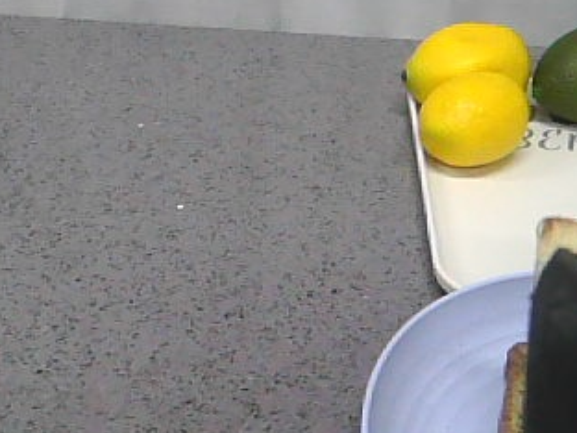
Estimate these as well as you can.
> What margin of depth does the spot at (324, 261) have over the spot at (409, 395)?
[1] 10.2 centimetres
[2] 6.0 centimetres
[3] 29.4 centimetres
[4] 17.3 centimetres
1
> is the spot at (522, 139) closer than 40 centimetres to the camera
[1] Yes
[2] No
2
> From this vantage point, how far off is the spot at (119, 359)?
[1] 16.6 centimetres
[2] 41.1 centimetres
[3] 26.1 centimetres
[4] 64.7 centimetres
2
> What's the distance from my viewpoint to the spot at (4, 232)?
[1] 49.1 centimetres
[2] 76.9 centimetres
1
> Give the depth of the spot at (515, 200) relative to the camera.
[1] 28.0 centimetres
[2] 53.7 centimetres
2
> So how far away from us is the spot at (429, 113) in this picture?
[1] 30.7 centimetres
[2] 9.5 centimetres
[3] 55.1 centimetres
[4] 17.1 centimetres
3
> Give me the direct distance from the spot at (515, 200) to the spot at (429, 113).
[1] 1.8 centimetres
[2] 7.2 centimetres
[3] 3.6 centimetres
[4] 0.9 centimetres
2
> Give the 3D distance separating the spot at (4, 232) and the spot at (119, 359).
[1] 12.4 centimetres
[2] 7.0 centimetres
1
